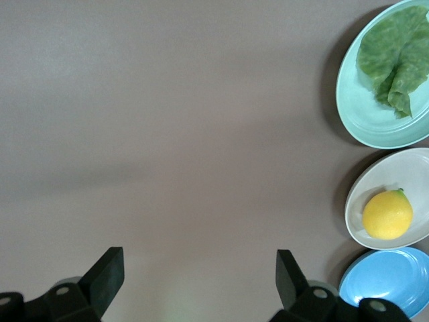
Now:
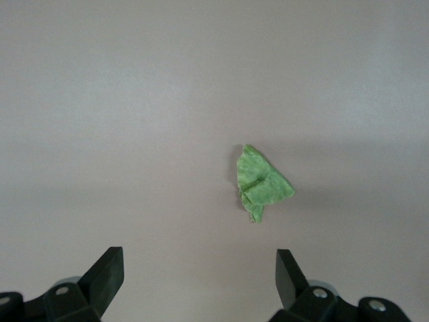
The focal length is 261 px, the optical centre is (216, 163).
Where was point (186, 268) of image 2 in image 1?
[73, 250]
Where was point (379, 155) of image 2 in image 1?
[248, 90]
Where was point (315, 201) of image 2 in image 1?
[188, 157]
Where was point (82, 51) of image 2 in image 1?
out of view
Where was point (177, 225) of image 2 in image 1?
[44, 211]
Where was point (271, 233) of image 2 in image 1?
[150, 199]
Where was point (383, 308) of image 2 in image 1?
on the gripper
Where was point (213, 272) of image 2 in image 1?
[102, 248]
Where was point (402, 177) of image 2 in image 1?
[281, 112]
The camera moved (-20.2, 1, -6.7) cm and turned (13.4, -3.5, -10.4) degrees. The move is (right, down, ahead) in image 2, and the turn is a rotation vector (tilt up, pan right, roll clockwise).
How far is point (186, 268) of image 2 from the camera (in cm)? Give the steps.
In image 1: (73, 250)
Lens distortion: small
Without the rotation = (73, 250) rotated by (-13.4, 3.5, 10.4) degrees = (60, 291)
Disparity in x = 60 − 186 = -126 px
Pixels from centre = 60 − 216 = -156 px
Depth = (focal length × move right − pixels from centre × move ahead) ÷ disparity = (261 × (-20.2) − (-156) × (-6.7)) ÷ (-126) = (-5272.2 − 1045.2) ÷ (-126) = -6317.4 ÷ (-126) = 50.1 cm
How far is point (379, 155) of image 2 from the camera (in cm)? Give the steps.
In image 1: (248, 90)
Lens distortion: small
Without the rotation = (248, 90) rotated by (-13.4, 3.5, 10.4) degrees = (270, 160)
Disparity in x = 270 − 379 = -109 px
Pixels from centre = 270 − 216 = 54 px
Depth = (focal length × move right − pixels from centre × move ahead) ÷ disparity = (261 × (-20.2) − 54 × (-6.7)) ÷ (-109) = (-5272.2 − (-361.8)) ÷ (-109) = -4910.4 ÷ (-109) = 45.0 cm
